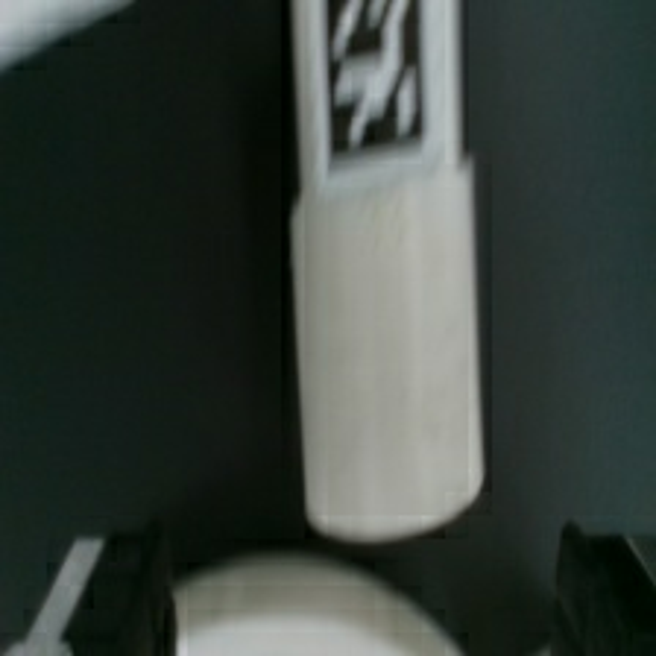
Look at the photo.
Checking: how far is point 259,455 from my camera right now? Tell me briefly.

I'd say 13.7 cm.

Of point 619,598 and point 349,221, which is a longer way from the camera? Tell me briefly.

Point 349,221 sits farther back.

Compute the depth of point 607,294 in camera coordinates. Tell me briefly.

The depth is 14.2 cm.

Say how far point 619,598 is from point 311,232. Tell me briefly.

The distance is about 6.6 cm.

Which is the far one, point 311,232 or point 165,344? Tell me briefly.

Point 165,344, I'd say.

Say the depth of point 534,112. Tell me briefly.

It's 13.6 cm away.

